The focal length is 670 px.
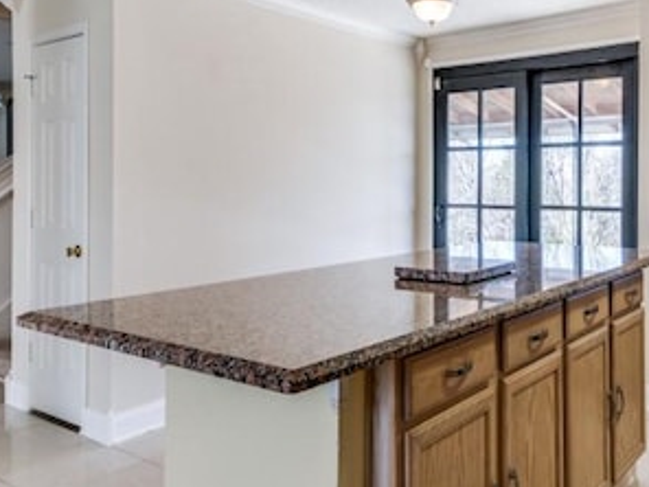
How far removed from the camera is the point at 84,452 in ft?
11.4

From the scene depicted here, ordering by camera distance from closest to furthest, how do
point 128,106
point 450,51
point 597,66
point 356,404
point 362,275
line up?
point 356,404
point 362,275
point 128,106
point 597,66
point 450,51

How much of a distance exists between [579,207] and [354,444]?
3.53 metres

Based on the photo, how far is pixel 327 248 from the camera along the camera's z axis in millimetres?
4656

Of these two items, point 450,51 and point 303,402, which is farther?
point 450,51

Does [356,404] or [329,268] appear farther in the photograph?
[329,268]

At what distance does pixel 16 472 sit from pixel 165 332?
7.53ft

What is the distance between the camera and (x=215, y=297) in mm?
1823

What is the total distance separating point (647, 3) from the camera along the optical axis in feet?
11.1

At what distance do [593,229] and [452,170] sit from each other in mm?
1253

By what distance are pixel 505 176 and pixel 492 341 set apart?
333cm

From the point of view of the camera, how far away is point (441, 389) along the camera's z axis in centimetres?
152

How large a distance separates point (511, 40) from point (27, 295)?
3553 mm

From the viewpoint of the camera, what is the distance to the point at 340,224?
4.73m

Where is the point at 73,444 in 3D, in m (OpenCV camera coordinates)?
(-1.20, 0.97, 3.60)

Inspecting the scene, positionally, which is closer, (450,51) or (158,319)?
(158,319)

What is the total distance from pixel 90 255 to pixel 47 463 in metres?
0.98

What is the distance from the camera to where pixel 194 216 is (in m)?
3.86

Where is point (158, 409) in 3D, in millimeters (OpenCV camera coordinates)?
(-837, 856, 3772)

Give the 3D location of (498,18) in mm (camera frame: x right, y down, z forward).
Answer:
(1247, -1603, 4523)

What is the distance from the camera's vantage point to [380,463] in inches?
56.0

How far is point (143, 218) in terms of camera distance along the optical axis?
11.9 feet

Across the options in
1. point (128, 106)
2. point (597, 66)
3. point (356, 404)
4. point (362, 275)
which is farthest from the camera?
point (597, 66)
